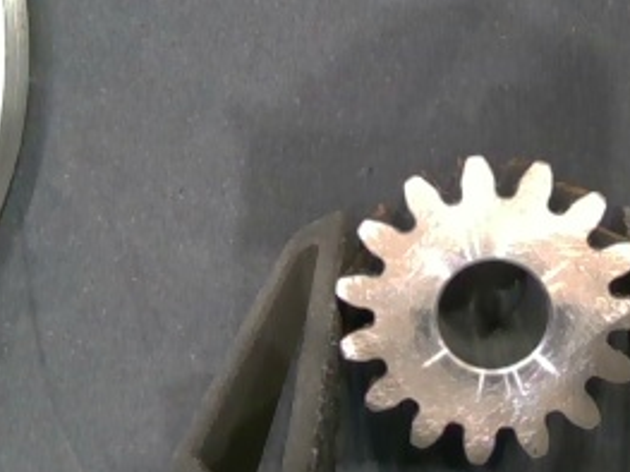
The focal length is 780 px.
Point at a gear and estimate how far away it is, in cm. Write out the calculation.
Pixel: (489, 300)
Edge pixels: (475, 156), (507, 428)
Apparent size = √((507 - 475)² + (428 - 156)²) = 274 px
Real size ≈ 3.8 cm
Depth = focal length × real size / apparent size = 780 × 3.8 / 274 = 10.8 cm
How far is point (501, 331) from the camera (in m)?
0.117
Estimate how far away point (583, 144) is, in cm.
12.3
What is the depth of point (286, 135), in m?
0.124
